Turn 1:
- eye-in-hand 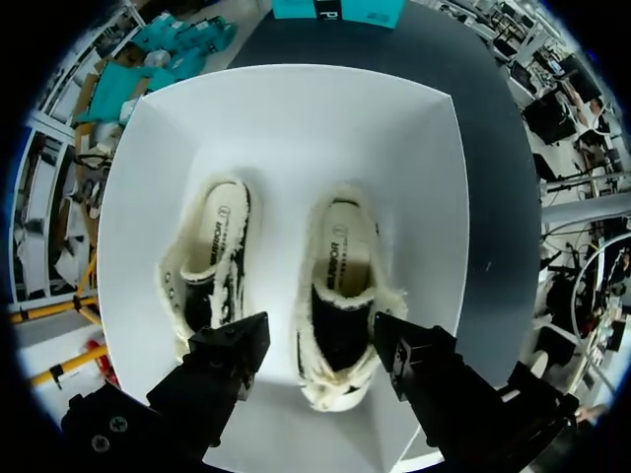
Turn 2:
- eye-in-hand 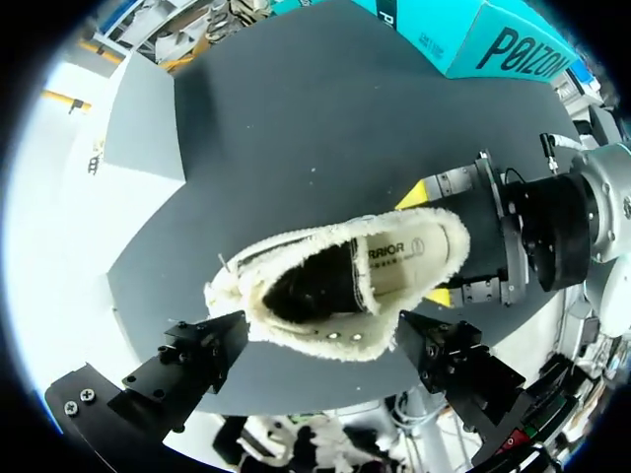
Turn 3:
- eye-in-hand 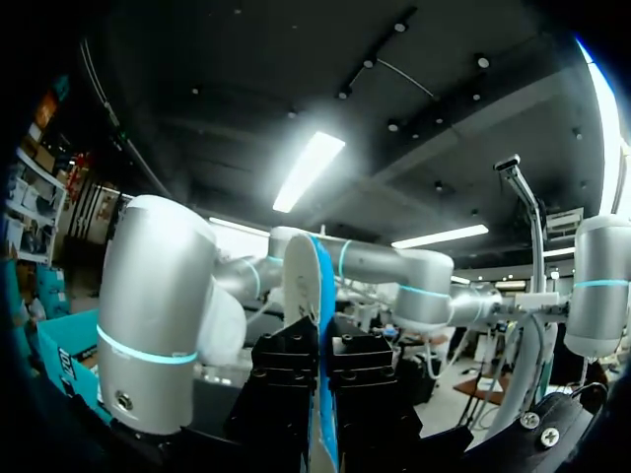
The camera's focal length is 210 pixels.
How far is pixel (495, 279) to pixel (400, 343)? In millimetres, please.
4287 mm
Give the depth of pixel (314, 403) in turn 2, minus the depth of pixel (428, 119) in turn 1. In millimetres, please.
85 mm
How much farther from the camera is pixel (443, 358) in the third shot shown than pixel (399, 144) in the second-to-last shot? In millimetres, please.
1543 mm
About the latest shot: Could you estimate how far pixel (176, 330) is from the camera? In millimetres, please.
112 mm
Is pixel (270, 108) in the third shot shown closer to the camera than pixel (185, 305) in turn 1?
no
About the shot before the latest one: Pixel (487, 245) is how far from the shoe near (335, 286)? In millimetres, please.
185 mm
